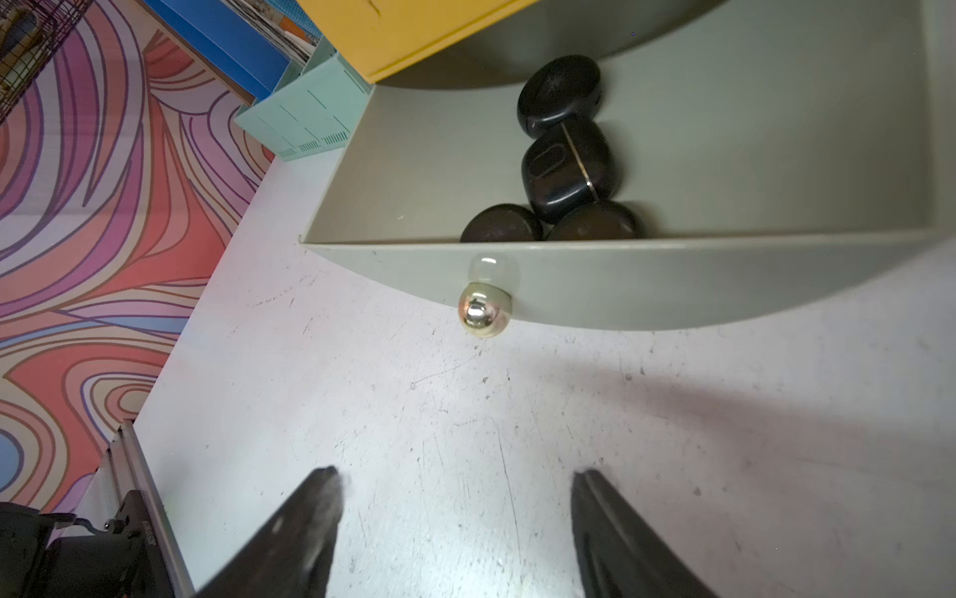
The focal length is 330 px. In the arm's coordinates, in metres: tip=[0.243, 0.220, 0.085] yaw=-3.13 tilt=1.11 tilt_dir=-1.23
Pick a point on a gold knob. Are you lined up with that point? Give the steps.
Gold knob: at (483, 304)
Where the gripper would land if lowered straight down: (557, 500)
Offset right in the picture: about 0.002 m
Offset up in the picture: about 0.062 m
Picture right, in the arm's axes = (cos(yaw), sin(yaw)) = (cos(-3.13), sin(-3.13)) = (-1.000, -0.012)
Picture up, in the arm's axes = (-sin(yaw), cos(yaw)) = (0.012, -1.000)
Move = offset right * picture right + offset up * picture up = 0.002 * (-1.000, -0.012) + 0.062 * (0.012, -1.000) = (-0.001, -0.062) m
New position = tip + move = (0.243, 0.220) + (-0.001, -0.062) = (0.242, 0.158) m
Length of the move = sqrt((-0.001)^2 + (-0.062)^2) = 0.062 m
Lined up (within 0.02 m)? 0.062 >= 0.02, so no
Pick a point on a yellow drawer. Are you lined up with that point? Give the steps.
Yellow drawer: at (383, 34)
Where the gripper would land if lowered straight down: (557, 500)
Offset right in the picture: about -0.022 m
Offset up in the picture: about 0.192 m
Picture right, in the arm's axes = (cos(yaw), sin(yaw)) = (cos(-3.13), sin(-3.13)) = (-1.000, -0.012)
Picture up, in the arm's axes = (-sin(yaw), cos(yaw)) = (0.012, -1.000)
Move = offset right * picture right + offset up * picture up = -0.022 * (-1.000, -0.012) + 0.192 * (0.012, -1.000) = (0.024, -0.192) m
New position = tip + move = (0.243, 0.220) + (0.024, -0.192) = (0.267, 0.028) m
Length of the move = sqrt(0.024^2 + (-0.192)^2) = 0.193 m
Lined up (within 0.02 m)? 0.193 >= 0.02, so no
